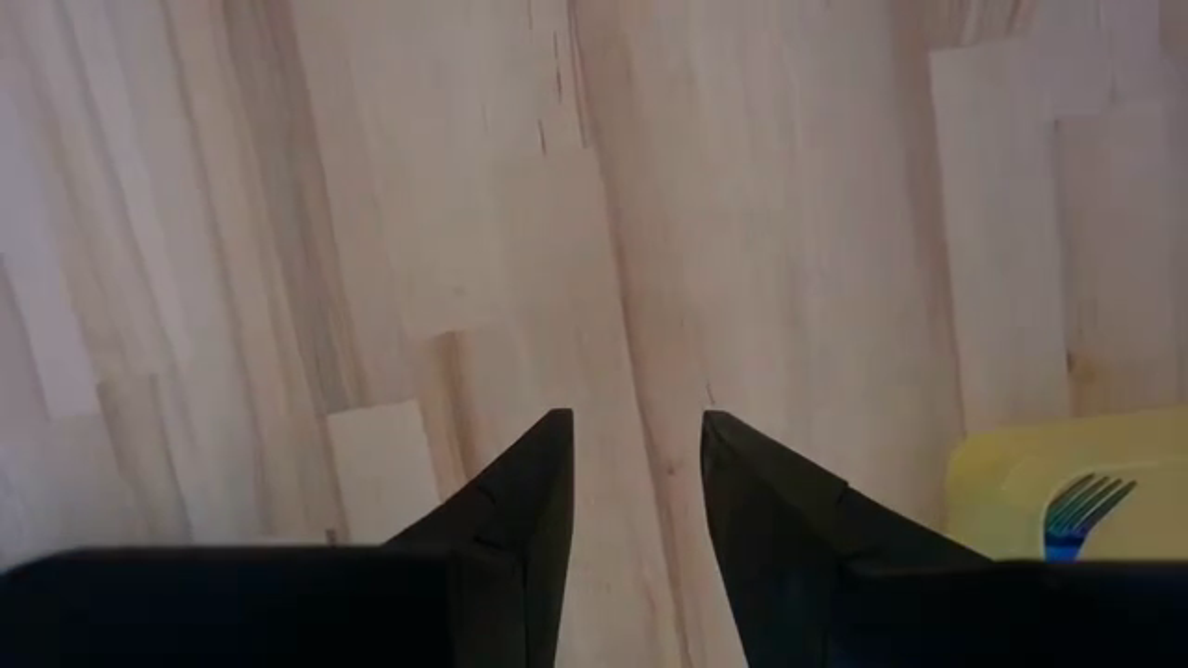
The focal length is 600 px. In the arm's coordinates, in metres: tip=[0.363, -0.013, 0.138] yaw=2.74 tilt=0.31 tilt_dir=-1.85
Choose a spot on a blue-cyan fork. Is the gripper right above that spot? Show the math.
Blue-cyan fork: pixel (1090, 498)
Where the gripper would land: (637, 370)
Gap right in the image ≈ 0.197 m
Gap up in the image ≈ -0.057 m
Image right, in the arm's axes = (cos(yaw), sin(yaw)) = (cos(2.74), sin(2.74)) = (-0.920, 0.391)
Image up, in the arm's axes = (-sin(yaw), cos(yaw)) = (-0.391, -0.920)
Move = gap right · image right + gap up · image up = 0.197 · (-0.920, 0.391) + (-0.057) · (-0.391, -0.920) = (-0.159, 0.129) m
New position = tip + move = (0.363, -0.013) + (-0.159, 0.129) = (0.204, 0.116) m
Length of the move = √((-0.159)² + 0.129²) = 0.205 m
Lined up (within 0.02 m)? 0.205 ≥ 0.02, so no
